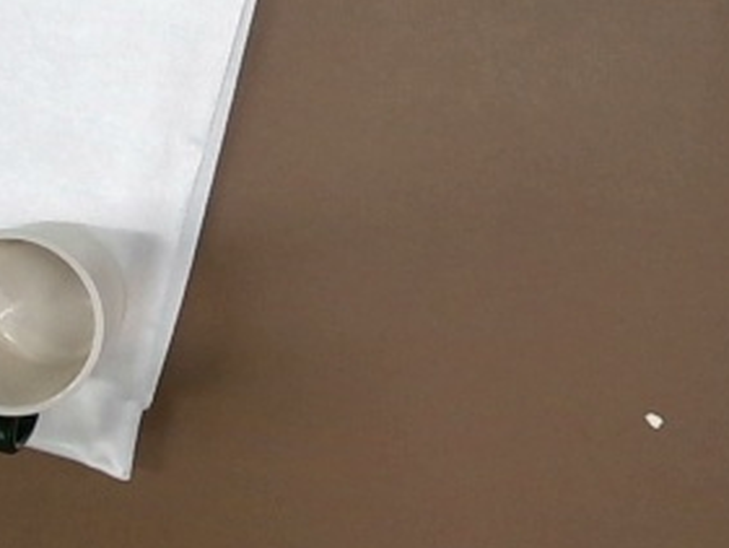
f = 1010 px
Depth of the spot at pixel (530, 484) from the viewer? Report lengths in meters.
0.619
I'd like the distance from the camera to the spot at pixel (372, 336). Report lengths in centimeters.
60.1
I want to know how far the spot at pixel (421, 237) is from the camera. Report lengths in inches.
23.4
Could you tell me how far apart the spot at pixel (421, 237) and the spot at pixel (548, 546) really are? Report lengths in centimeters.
20.6
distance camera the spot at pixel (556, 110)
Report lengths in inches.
23.2
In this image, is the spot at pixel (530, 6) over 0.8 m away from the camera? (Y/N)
N
